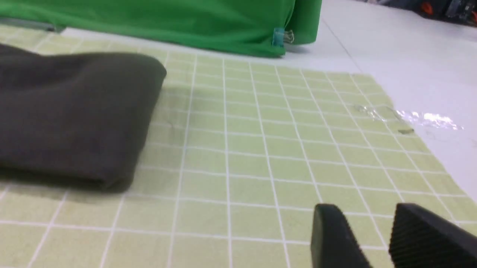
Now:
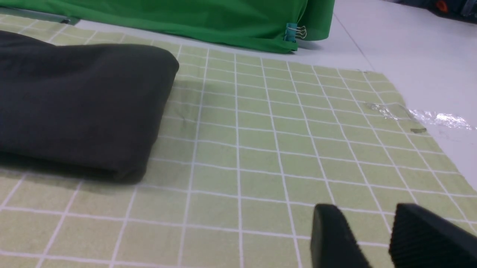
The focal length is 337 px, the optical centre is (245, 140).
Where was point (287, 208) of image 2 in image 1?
[277, 213]
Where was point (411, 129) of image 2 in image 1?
[399, 130]
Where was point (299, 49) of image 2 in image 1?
[286, 53]
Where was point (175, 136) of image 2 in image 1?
[163, 143]
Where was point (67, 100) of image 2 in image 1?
[51, 109]
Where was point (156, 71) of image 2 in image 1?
[143, 78]
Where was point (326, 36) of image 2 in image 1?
[314, 40]
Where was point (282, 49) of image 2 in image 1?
[270, 54]
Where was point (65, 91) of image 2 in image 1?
[50, 100]
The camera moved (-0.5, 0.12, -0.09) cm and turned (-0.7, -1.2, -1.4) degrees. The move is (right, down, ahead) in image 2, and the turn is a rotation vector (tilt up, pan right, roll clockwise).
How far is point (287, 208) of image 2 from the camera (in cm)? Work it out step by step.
Same point in image 1: (277, 213)
Lens distortion: small
Corrected for the turn = (277, 213) rotated by (0.7, 1.2, 1.4) degrees = (282, 210)
Shift in x = 282 - 287 = -5 px, too small to triangulate
Estimated depth ≈ 32.3 cm
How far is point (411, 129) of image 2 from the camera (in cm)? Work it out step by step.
Same point in image 1: (399, 130)
Lens distortion: small
Corrected for the turn = (399, 130) rotated by (0.7, 1.2, 1.4) degrees = (408, 130)
Shift in x = 408 - 411 = -3 px, too small to triangulate
Estimated depth ≈ 48.4 cm
